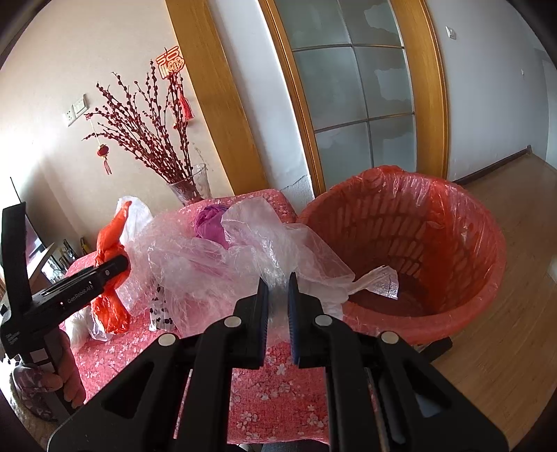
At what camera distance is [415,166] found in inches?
56.01

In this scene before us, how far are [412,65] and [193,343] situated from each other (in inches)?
66.28

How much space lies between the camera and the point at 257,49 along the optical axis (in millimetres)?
638

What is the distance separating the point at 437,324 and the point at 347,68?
1.37m

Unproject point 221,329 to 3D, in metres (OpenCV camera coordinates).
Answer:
(-0.020, 0.037, 0.069)

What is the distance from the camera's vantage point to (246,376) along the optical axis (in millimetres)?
150

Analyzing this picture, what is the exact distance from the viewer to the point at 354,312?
0.517 ft

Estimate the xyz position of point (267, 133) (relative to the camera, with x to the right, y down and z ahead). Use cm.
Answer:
(-4.3, -39.3, 85.3)

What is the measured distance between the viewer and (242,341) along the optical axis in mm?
69

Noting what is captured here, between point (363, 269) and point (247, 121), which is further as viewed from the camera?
point (247, 121)

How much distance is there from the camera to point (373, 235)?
0.38 m

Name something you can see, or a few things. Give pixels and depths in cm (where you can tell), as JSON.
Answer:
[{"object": "red bin", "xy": [418, 250], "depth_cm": 35.1}, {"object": "wooden floor", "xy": [505, 313]}, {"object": "crumpled clear plastic bag", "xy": [223, 264]}]

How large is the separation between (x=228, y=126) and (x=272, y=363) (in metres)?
0.84

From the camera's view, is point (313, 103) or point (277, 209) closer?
point (277, 209)

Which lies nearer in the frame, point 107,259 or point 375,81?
point 107,259

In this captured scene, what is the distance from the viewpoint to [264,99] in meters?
0.77

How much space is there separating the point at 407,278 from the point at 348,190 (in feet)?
0.80

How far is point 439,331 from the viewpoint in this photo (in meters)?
0.12
